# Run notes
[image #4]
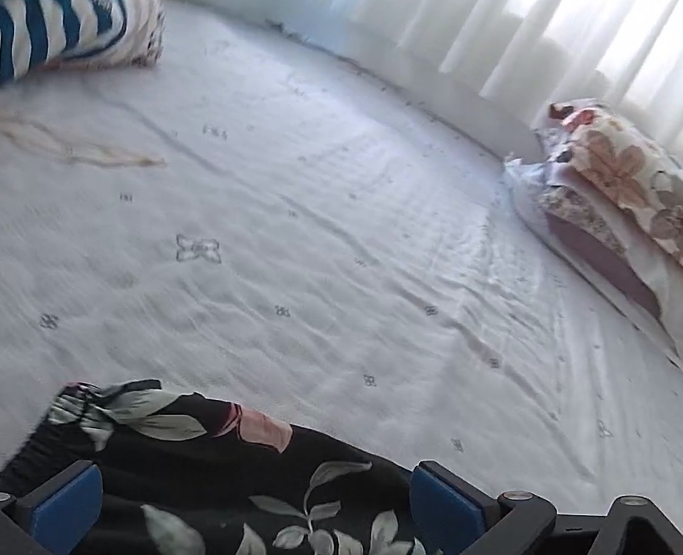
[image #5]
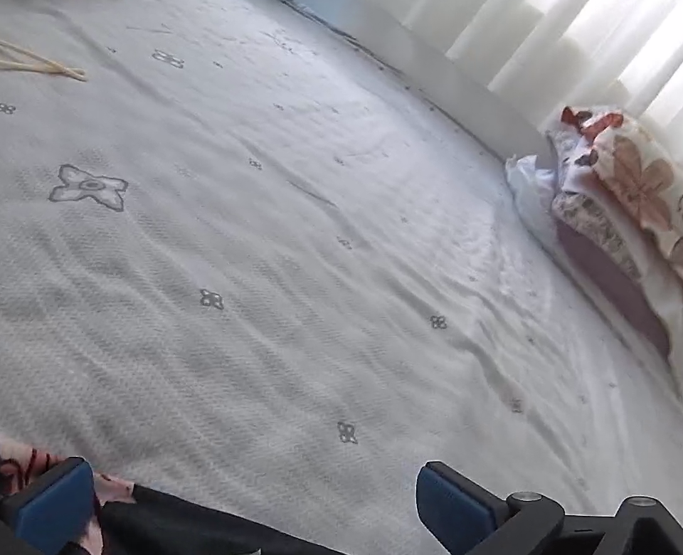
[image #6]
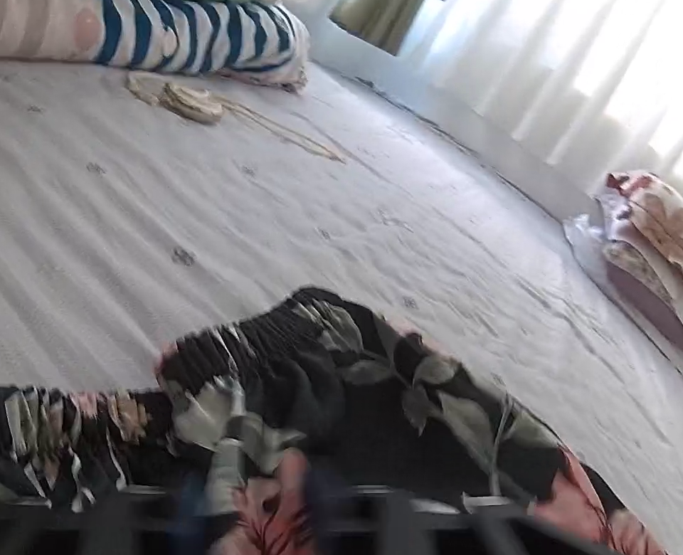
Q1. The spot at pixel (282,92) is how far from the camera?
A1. 830 mm.

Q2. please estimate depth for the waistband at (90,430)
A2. 122 mm.

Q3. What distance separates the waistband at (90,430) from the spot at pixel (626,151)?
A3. 1704 mm.

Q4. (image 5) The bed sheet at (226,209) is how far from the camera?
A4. 289 mm.

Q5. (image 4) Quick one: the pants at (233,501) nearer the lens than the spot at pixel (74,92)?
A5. Yes.

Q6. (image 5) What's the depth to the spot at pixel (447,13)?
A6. 1227 mm.

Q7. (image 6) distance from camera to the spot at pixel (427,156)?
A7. 1072 mm.

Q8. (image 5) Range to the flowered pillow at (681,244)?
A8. 814 mm.

